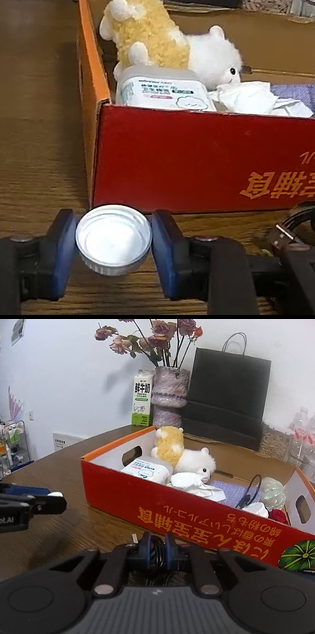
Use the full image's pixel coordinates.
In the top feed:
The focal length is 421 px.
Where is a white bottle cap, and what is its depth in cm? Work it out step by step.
Position in the image: (112, 241)
Edges: (113, 204), (113, 276)
Apparent size = 276 - 204 = 72 px
Real size ≈ 2.5 cm
Distance = focal length · real size / apparent size = 421 · 2.5 / 72 = 14.6 cm
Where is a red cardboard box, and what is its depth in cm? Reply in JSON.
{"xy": [230, 156], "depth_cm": 21.9}
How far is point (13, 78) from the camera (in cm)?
37.8
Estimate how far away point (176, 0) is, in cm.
63.0
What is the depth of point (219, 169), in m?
0.223
